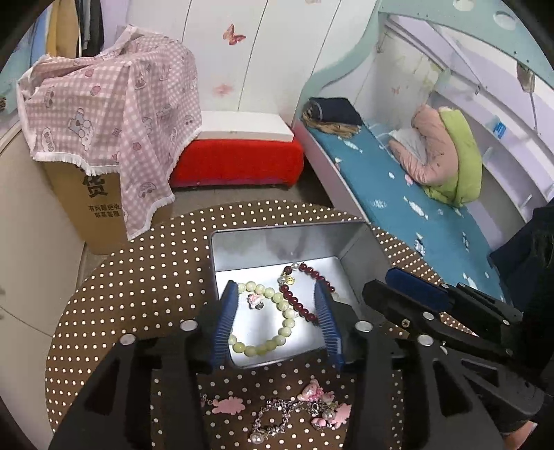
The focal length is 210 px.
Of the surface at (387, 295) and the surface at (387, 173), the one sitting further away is the surface at (387, 173).
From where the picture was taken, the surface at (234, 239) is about 15.8cm away.
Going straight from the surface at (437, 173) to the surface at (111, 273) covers 141.6cm.
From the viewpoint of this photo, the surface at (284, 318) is 18.4cm away.
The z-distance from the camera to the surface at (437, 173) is 96.9cm.
